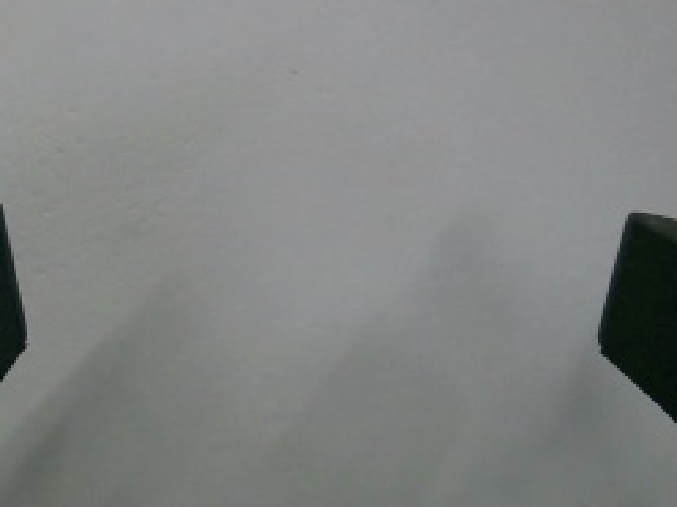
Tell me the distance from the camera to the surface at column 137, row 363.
12 cm

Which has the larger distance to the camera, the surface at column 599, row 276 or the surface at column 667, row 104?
The surface at column 667, row 104

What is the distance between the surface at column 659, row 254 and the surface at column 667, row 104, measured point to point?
9 cm

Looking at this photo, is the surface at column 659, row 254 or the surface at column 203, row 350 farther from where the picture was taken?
The surface at column 203, row 350

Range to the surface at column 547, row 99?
16 cm

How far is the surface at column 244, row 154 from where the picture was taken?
14 cm

